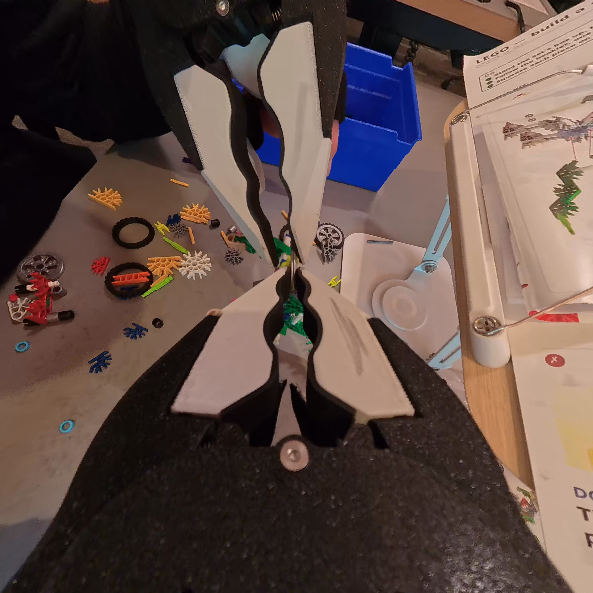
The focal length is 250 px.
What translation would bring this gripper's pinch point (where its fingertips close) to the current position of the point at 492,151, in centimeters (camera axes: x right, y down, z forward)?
(14.4, -9.2, 3.1)

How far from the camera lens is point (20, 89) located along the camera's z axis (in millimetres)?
265

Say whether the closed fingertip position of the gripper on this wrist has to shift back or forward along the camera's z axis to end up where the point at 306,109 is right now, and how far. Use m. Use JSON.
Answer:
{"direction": "back", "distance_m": 0.041}

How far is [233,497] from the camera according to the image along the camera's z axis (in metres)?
0.045

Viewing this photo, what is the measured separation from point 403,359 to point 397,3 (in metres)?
0.818

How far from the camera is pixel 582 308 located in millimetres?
124

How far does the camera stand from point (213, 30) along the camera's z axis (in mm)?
109

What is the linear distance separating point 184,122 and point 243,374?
127mm

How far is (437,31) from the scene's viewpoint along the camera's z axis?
562 mm

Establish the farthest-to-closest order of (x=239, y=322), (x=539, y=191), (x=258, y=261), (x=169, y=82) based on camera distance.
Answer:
1. (x=258, y=261)
2. (x=539, y=191)
3. (x=169, y=82)
4. (x=239, y=322)

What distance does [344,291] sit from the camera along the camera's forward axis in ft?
1.070

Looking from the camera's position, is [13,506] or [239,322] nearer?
[239,322]

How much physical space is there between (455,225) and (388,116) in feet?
1.248

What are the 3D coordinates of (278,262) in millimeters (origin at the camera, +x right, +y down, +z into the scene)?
(-11, -21, 154)

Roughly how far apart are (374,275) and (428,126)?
43.5cm

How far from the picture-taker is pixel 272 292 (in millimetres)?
110

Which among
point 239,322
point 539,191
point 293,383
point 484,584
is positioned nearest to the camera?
point 484,584

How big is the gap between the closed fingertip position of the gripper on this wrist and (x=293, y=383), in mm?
160

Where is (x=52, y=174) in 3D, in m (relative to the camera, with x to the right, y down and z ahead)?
(-0.309, -0.154, 0.315)

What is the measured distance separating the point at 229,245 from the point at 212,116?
0.212 m

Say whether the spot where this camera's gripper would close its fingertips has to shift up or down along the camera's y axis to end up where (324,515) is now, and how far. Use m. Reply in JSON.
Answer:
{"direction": "down", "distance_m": 0.053}

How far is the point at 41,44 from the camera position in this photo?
0.780 feet

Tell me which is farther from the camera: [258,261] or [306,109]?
[258,261]

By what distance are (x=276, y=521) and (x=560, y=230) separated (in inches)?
7.42

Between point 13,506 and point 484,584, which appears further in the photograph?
point 13,506

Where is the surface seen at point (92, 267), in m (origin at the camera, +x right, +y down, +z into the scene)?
(-0.228, -0.032, 0.279)

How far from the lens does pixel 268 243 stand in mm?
142
